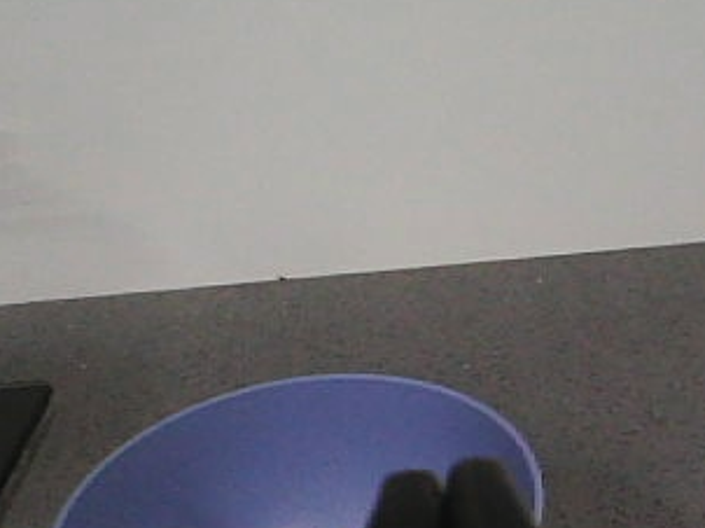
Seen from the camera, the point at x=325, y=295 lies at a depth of 643mm.
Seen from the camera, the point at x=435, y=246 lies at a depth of 664mm.
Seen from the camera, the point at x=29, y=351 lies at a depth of 624mm.
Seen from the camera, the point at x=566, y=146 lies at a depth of 635mm.
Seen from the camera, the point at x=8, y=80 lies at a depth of 628mm.
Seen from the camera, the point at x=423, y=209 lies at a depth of 654mm.
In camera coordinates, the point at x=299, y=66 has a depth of 621mm.
